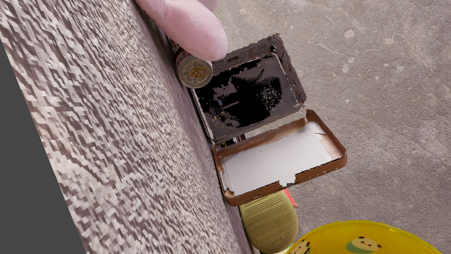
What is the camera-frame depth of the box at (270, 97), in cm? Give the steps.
Edges: (238, 48), (289, 187)
Physical size parallel to the image plane: about 23.9 cm
Apparent size = sqrt((289 - 238)^2 + (187 - 48)^2) = 148 px
Focal length: about 320 px
Depth = focal length * physical size / apparent size = 320 * 23.9 / 148 = 51.7 cm
